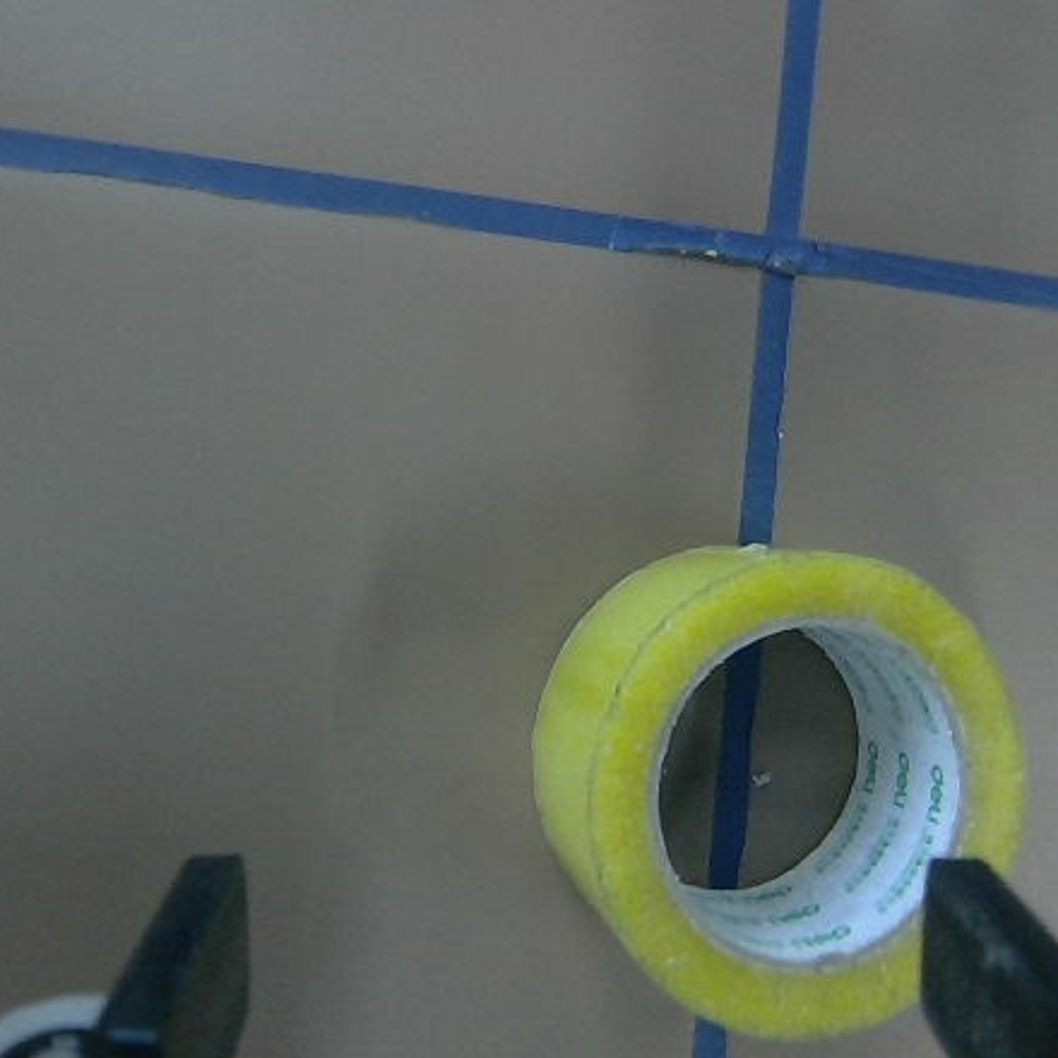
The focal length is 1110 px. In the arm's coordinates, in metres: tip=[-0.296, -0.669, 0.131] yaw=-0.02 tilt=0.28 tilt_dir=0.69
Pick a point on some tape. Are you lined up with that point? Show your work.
Tape: pixel (811, 950)
Going straight down, the gripper lands at: (435, 741)
Error right in the image: about 0.084 m
Error up in the image: about -0.048 m
Image right, in the arm's axes = (cos(yaw), sin(yaw)) = (cos(-0.02), sin(-0.02)) = (1.000, -0.020)
Image up, in the arm's axes = (-sin(yaw), cos(yaw)) = (0.020, 1.000)
Move = error right * image right + error up * image up = 0.084 * (1.000, -0.020) + (-0.048) * (0.020, 1.000) = (0.083, -0.050) m
New position = tip + move = (-0.296, -0.669) + (0.083, -0.050) = (-0.213, -0.719) m
Distance to move = sqrt(0.083^2 + (-0.050)^2) = 0.097 m
Lined up (within 0.02 m)? 0.097 >= 0.02, so no
